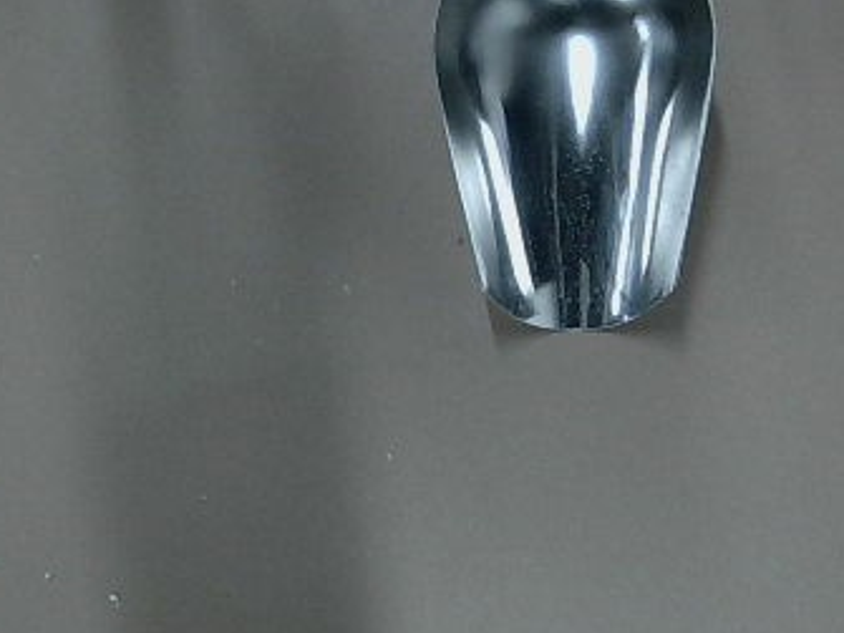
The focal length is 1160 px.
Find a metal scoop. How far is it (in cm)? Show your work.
Pixel: (575, 16)
Endpoints: (444, 0), (709, 0)
Span in the image = 709 - 444 = 265 px
True span ≈ 9.0 cm
Distance from the camera = focal length × true span / span in the image = 1160 × 9.0 / 265 = 39.4 cm
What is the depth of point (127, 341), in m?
0.44
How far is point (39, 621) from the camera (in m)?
0.43
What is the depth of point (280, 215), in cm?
44.1
